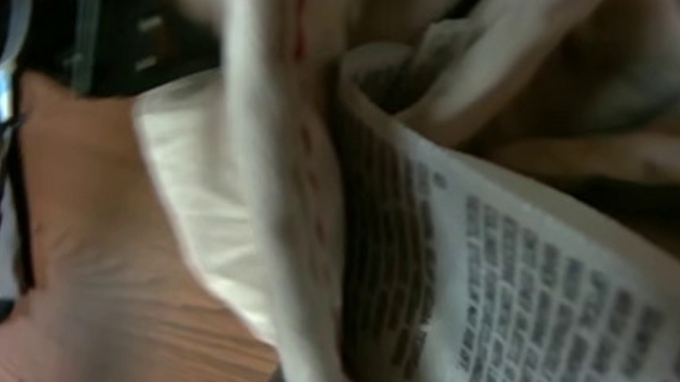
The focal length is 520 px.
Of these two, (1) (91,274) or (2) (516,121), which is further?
(1) (91,274)

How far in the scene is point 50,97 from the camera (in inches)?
18.04

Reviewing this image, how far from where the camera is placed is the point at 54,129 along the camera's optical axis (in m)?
0.463

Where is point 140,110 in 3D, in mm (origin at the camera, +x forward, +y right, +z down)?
(337, -130, -52)

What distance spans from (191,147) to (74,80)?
74 millimetres

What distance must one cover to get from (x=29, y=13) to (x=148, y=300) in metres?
0.254

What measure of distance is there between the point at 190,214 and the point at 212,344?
128 millimetres

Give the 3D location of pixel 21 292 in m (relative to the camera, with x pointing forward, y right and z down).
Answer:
(0.527, -0.324, 0.103)

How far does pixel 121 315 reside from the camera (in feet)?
1.465

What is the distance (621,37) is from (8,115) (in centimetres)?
51.8

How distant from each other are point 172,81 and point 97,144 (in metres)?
0.154

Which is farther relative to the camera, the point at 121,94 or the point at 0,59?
the point at 121,94

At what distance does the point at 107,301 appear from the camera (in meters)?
0.456

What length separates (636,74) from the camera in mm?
180

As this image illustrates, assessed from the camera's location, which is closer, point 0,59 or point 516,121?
point 516,121

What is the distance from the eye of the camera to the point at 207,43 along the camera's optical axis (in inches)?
12.25

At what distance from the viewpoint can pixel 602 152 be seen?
0.181 m

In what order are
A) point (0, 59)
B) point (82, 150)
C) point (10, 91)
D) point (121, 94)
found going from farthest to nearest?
point (10, 91) > point (82, 150) > point (121, 94) > point (0, 59)

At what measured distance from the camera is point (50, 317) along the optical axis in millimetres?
519

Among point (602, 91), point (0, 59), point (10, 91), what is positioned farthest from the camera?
point (10, 91)

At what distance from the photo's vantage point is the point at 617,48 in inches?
7.26

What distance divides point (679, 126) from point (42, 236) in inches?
20.77

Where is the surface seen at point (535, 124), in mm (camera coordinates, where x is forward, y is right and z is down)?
(205, 78, -26)
